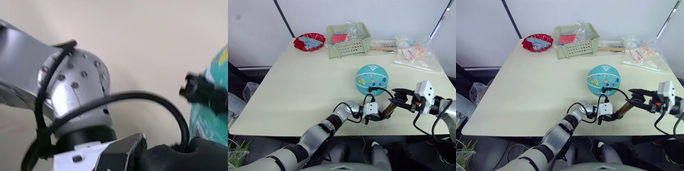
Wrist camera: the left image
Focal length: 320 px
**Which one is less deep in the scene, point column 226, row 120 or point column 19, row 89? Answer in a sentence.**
Of point column 226, row 120 and point column 19, row 89, the one in front from the camera's view is point column 226, row 120.

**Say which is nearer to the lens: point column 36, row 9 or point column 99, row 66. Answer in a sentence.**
Of point column 36, row 9 and point column 99, row 66, nearest the camera position is point column 99, row 66.

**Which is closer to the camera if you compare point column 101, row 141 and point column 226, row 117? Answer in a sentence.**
Of the two, point column 101, row 141 and point column 226, row 117, the one nearest the camera is point column 226, row 117.

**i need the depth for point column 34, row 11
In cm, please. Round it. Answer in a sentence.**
In this image, the depth of point column 34, row 11 is roughly 54 cm.

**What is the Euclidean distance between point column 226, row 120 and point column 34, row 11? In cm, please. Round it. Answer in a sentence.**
Measured point to point, point column 226, row 120 and point column 34, row 11 are 43 cm apart.

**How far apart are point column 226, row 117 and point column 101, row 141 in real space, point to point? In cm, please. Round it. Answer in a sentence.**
Measured point to point, point column 226, row 117 and point column 101, row 141 are 10 cm apart.

